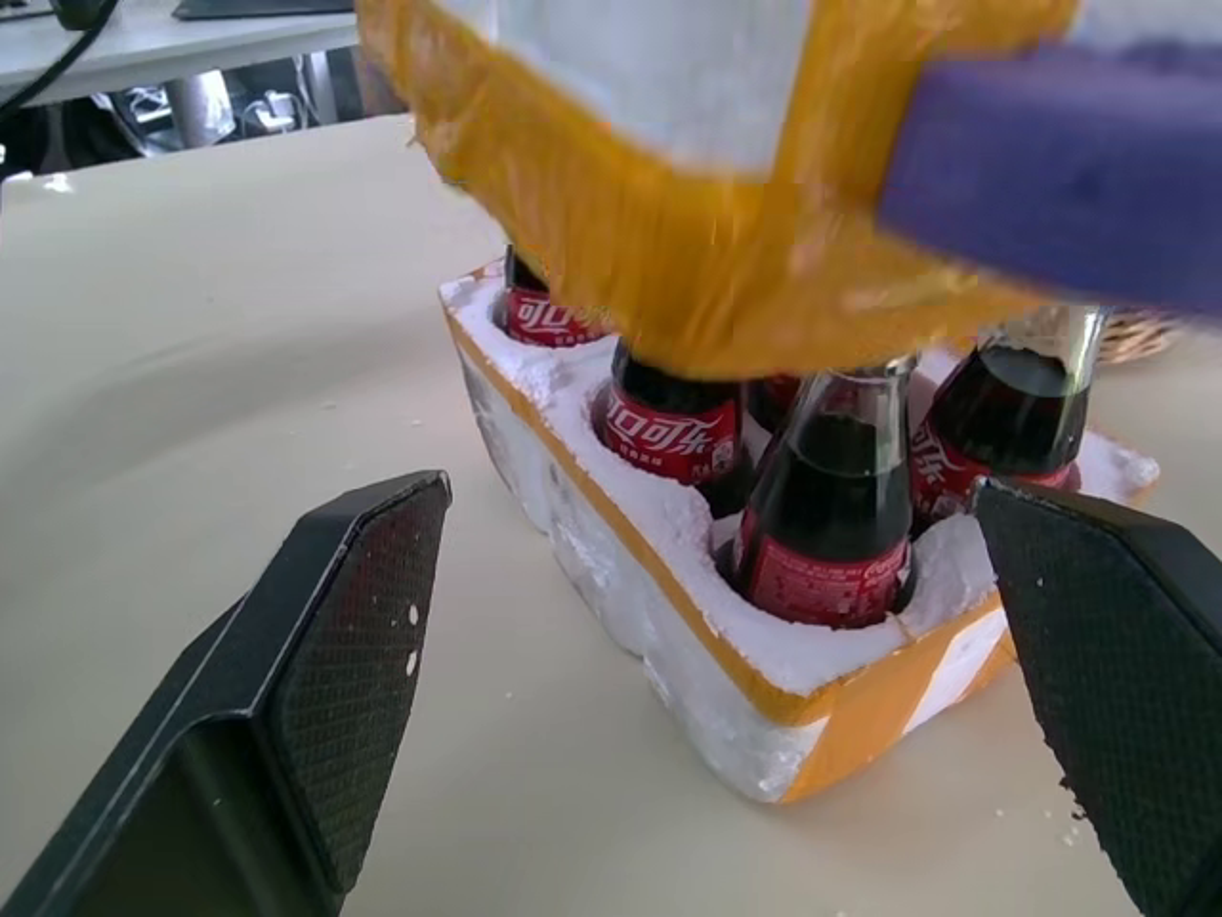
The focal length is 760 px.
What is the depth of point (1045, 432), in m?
0.23
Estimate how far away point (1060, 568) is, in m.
0.08
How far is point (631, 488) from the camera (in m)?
0.25
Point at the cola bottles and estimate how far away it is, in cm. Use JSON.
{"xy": [827, 518], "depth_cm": 20.3}
